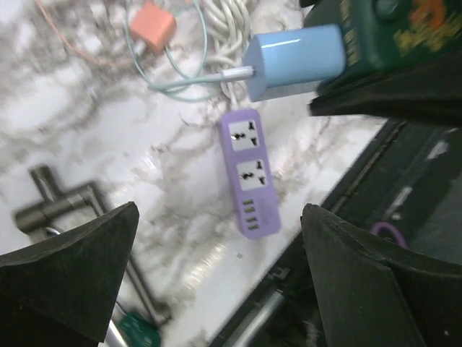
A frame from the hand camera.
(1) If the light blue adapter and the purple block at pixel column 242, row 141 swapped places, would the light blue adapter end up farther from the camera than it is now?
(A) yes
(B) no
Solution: A
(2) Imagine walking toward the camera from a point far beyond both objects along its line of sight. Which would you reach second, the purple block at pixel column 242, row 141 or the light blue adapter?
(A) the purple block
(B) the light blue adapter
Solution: B
